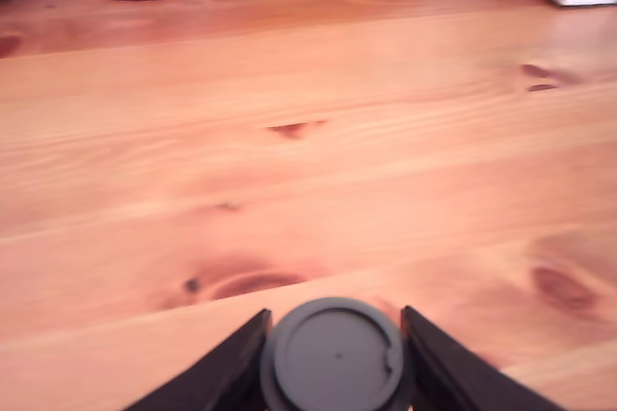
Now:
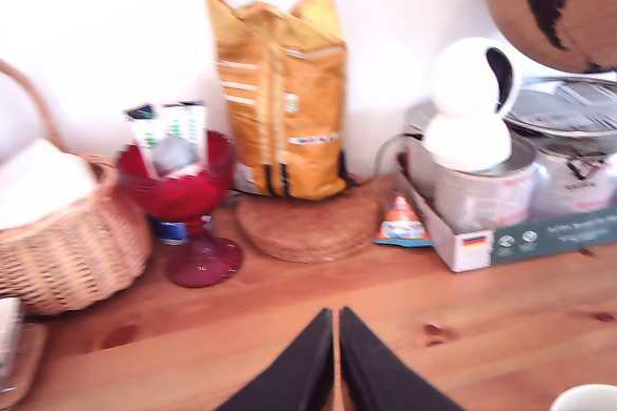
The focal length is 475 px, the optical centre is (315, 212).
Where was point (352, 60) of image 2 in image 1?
out of view
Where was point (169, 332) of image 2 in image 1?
[78, 47]
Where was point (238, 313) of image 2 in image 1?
[200, 34]
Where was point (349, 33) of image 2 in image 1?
out of view
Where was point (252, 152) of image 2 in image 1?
out of view
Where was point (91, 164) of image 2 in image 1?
out of view
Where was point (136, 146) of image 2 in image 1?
out of view
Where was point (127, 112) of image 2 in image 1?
out of view
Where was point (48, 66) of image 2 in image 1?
out of view
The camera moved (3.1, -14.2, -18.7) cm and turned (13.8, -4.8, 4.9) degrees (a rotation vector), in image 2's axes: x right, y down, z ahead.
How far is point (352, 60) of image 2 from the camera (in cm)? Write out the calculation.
In image 1: out of view, so can't triangulate
Estimated depth ≈ 62.7 cm
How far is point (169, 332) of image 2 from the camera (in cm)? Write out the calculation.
In image 1: (78, 47)
Lens distortion: small
With the camera's turn undone = (78, 47) rotated by (-13.8, 4.8, -4.9) degrees = (128, 188)
Disparity in y = 188 - 332 = -144 px
Pixels from centre = 188 - 212 = -24 px
Depth = (focal length * move down - pixels from centre * move ahead) / disparity = (475 * (-14.2) - (-24) * (-18.7)) / (-144) = (-6745 - 448.8) / (-144) = -7193.8 / (-144) = 50.0 cm
